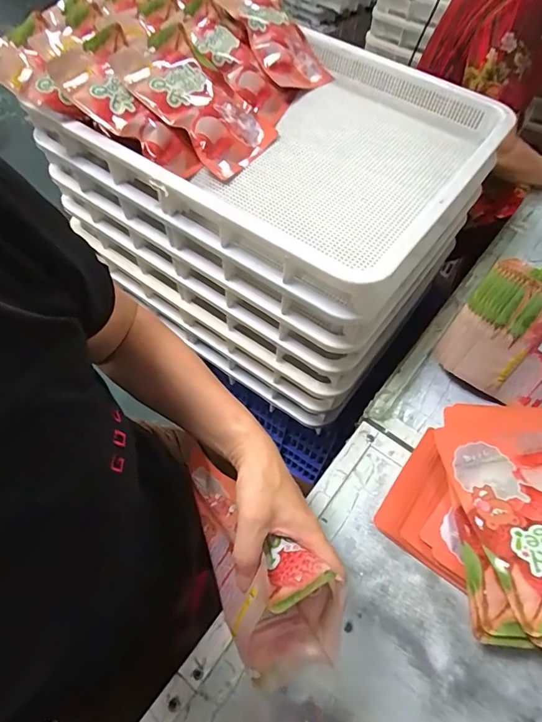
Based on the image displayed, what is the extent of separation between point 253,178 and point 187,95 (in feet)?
0.465

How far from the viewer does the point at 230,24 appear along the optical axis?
28.17 inches

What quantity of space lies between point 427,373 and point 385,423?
11.0 centimetres

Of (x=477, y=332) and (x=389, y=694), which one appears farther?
(x=477, y=332)

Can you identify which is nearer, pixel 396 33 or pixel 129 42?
pixel 129 42

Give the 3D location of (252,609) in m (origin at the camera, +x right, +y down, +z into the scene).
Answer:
(-0.014, 0.184, 0.325)

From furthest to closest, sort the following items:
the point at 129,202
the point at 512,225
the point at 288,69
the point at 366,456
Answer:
the point at 512,225 > the point at 288,69 > the point at 129,202 > the point at 366,456

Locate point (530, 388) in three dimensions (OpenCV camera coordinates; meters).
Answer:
(0.357, 0.037, 0.603)

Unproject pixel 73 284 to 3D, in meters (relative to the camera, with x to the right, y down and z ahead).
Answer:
(-0.134, -0.052, 0.296)

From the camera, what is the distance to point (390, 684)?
17.32 inches

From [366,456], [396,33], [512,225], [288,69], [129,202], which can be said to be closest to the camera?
[366,456]

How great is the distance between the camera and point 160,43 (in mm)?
626

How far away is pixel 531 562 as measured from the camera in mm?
443

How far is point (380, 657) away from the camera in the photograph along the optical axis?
1.485 feet

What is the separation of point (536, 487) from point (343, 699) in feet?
1.030

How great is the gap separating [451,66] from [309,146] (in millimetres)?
345

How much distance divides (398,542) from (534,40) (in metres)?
0.847

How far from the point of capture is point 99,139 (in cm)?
60.0

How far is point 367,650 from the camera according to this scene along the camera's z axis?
45.5 centimetres

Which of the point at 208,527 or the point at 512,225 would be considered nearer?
the point at 208,527

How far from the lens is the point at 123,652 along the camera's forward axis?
0.450 meters

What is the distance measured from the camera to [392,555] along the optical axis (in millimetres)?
510

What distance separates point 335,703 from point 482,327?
0.475m
